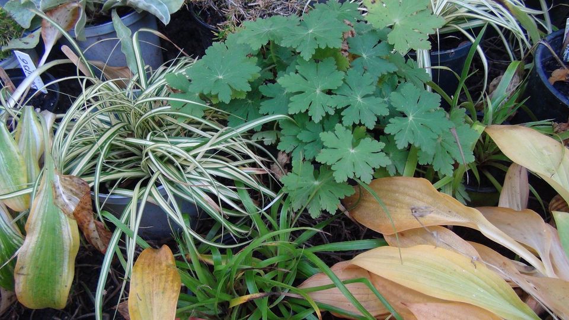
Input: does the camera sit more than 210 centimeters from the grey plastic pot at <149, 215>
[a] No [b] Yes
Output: a
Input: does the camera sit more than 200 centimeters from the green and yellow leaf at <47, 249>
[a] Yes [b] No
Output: b
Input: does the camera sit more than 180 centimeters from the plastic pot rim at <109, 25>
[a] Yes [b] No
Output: b
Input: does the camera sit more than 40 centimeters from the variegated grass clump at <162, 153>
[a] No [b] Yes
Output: b
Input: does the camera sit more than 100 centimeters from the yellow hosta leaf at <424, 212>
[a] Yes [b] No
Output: b
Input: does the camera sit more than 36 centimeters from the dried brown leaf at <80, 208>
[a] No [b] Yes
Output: b
